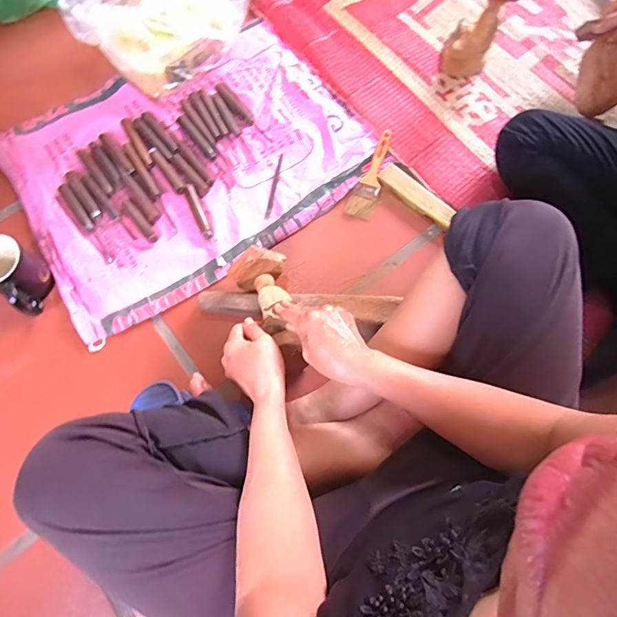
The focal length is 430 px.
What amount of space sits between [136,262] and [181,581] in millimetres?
509

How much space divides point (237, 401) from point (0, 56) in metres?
0.934

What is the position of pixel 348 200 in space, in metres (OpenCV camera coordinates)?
(0.071, -0.193, 0.770)

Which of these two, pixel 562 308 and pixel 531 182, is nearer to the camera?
pixel 562 308

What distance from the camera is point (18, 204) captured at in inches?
31.26

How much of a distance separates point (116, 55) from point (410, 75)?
1.848ft

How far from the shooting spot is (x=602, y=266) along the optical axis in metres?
0.677

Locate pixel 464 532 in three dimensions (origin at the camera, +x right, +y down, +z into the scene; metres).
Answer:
(0.112, 0.161, 0.310)

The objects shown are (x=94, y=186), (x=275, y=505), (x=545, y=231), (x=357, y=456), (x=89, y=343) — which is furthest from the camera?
(x=94, y=186)

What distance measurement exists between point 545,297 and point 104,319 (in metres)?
0.641

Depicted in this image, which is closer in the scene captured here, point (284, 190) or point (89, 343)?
point (89, 343)

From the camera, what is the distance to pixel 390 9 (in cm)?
92.5

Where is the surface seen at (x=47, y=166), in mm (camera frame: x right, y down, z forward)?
(-489, -267, 807)

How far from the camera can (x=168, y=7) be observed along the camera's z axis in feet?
2.448

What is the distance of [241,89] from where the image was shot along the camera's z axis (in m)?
0.849

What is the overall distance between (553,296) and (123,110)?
81.5 centimetres

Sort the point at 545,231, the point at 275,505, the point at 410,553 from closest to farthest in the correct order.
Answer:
the point at 410,553
the point at 275,505
the point at 545,231

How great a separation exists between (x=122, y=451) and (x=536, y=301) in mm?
481

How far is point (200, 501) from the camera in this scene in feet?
1.466

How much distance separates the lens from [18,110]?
88.6cm

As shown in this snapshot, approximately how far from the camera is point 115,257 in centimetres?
75.0

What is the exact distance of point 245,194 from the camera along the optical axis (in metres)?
0.785

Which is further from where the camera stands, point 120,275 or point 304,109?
point 304,109
